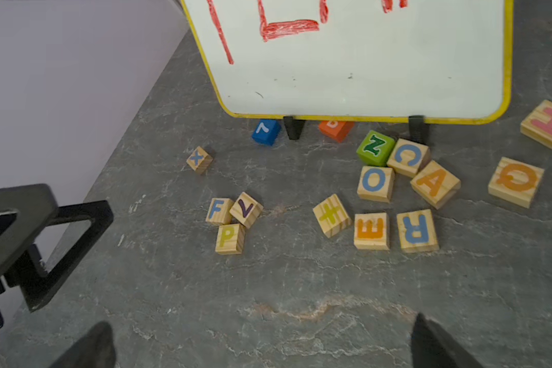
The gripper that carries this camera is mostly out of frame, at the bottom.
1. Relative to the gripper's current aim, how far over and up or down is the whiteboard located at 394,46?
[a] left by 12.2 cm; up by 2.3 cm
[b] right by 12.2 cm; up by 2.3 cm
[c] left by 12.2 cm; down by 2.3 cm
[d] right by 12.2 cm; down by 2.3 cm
[b]
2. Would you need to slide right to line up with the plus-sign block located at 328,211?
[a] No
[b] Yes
[b]
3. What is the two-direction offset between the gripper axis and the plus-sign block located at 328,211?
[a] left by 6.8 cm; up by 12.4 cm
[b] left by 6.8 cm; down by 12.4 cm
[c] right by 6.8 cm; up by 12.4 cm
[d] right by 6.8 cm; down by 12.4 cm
[d]
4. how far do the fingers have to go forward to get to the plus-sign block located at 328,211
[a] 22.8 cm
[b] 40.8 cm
[a]
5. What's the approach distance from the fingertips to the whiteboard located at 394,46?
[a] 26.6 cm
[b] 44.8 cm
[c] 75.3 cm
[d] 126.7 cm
[a]
